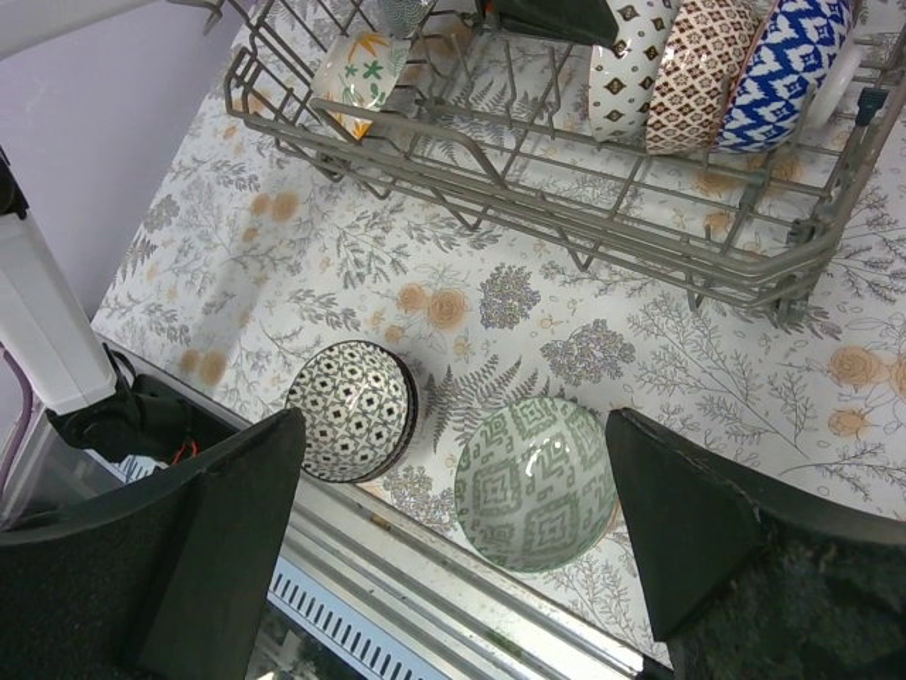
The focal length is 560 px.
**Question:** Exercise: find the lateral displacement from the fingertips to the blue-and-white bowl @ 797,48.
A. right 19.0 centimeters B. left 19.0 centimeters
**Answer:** A.

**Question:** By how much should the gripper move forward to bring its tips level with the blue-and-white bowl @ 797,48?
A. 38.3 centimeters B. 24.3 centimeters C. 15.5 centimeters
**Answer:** B.

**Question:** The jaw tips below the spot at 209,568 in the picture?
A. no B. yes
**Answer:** A.

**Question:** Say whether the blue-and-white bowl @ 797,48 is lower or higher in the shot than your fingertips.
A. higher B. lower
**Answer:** A.

